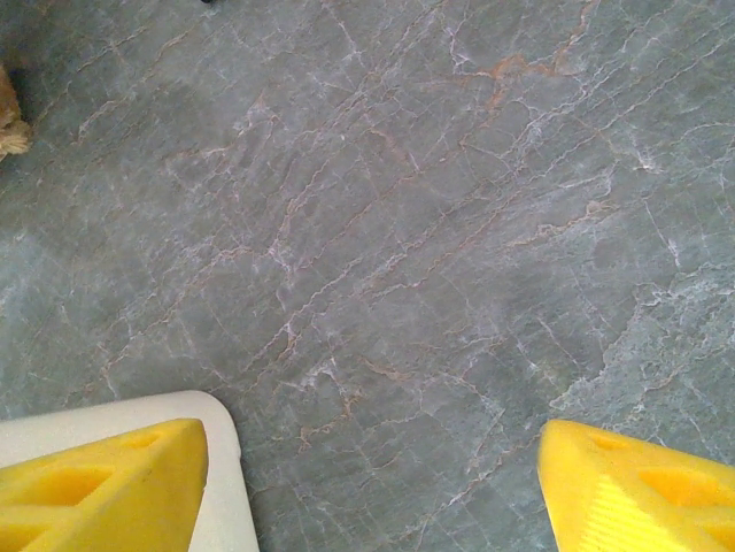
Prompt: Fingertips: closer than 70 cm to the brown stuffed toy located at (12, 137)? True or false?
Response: True.

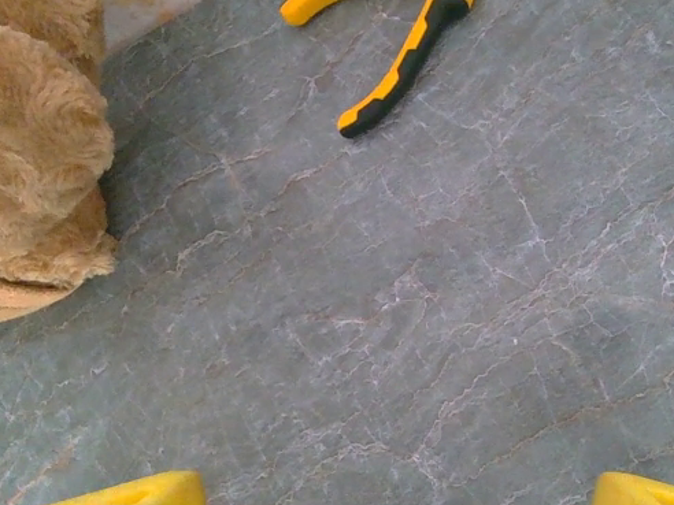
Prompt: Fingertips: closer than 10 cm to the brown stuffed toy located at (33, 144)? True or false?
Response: False.

